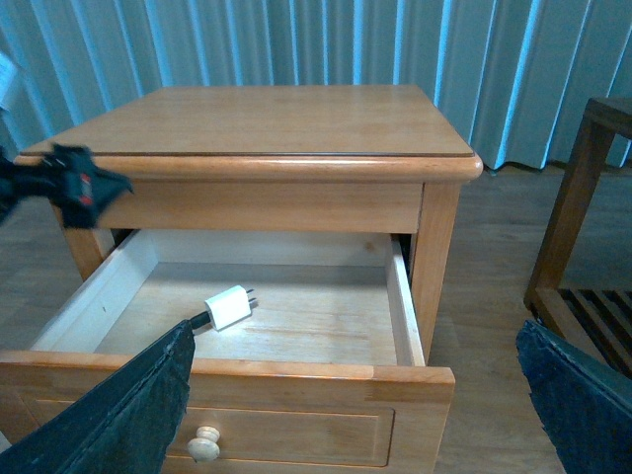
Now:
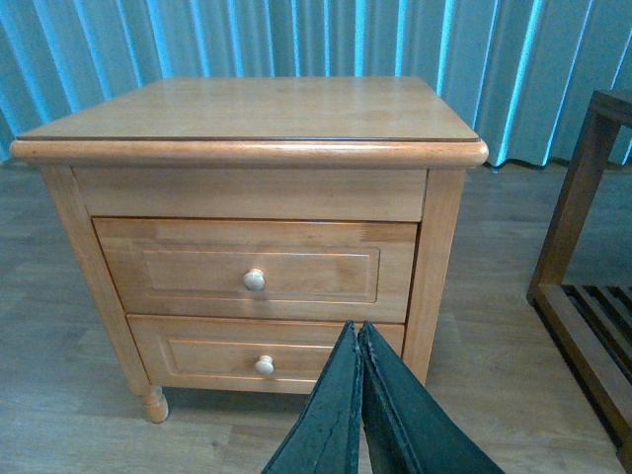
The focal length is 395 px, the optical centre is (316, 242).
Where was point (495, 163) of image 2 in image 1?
[493, 166]
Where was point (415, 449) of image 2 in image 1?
on the gripper
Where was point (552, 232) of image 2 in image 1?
[549, 237]
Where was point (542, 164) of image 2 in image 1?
[540, 167]
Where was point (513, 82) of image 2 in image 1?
[511, 85]
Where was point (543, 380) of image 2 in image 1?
hidden
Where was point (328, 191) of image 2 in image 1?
[326, 204]
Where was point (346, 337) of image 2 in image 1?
on the gripper
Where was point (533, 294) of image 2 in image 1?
[530, 299]
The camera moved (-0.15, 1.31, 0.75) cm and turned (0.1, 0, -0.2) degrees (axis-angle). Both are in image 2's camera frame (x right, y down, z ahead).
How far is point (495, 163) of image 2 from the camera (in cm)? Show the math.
Match in image 1: (493, 166)
Lens distortion: small
With the camera's turn undone = (493, 166) rotated by (-0.1, 0, 0.2) degrees = (493, 167)
Shift in y = 167 - 163 = 4 px, too small to triangulate
Depth ~ 150.4 cm
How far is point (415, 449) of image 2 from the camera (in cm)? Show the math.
Match in image 1: it moves with the camera, so can't triangulate
Depth ~ 6.0 cm
